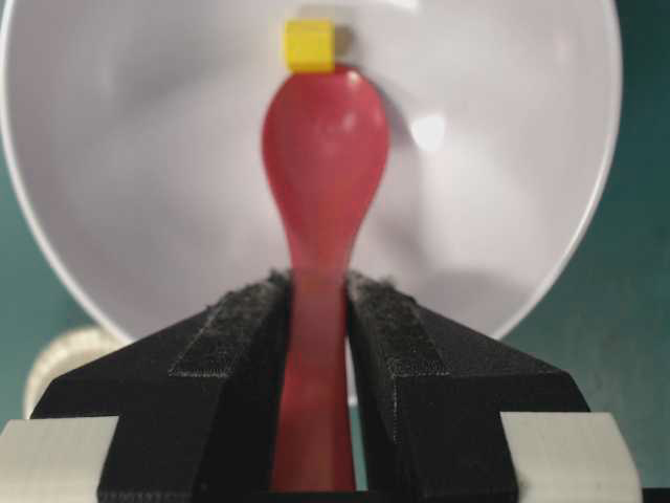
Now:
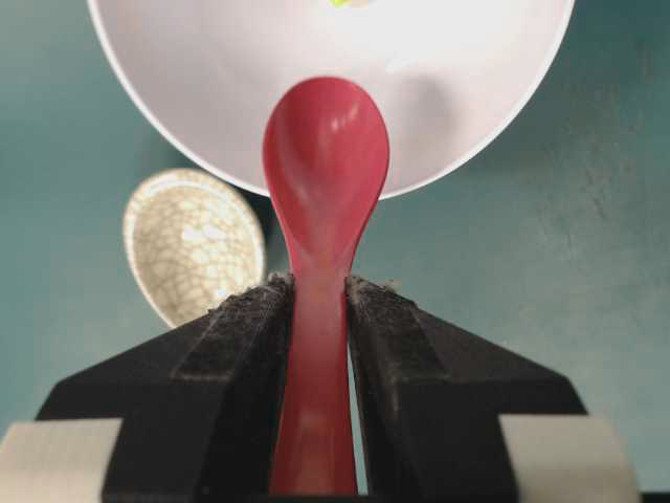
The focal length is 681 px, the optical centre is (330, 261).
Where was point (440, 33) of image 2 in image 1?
[420, 214]
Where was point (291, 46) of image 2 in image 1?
[250, 213]
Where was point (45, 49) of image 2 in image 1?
out of view
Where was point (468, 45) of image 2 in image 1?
[451, 231]
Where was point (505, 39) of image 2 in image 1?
[495, 228]
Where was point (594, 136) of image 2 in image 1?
[591, 348]
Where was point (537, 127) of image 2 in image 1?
[526, 331]
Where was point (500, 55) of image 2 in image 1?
[489, 245]
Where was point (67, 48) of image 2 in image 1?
out of view
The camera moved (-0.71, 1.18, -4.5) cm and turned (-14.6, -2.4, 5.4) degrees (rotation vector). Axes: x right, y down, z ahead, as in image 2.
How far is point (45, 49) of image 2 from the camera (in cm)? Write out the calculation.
Match in image 1: out of view, so can't triangulate
Depth ≈ 29.9 cm
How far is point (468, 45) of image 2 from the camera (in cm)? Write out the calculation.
Match in image 1: (451, 231)
Lens distortion: small
Without the rotation = (451, 231) rotated by (14.6, 2.4, -5.4) degrees = (475, 37)
Parallax in y = 37 − 45 = -8 px, too small to triangulate
Depth ≈ 24.4 cm
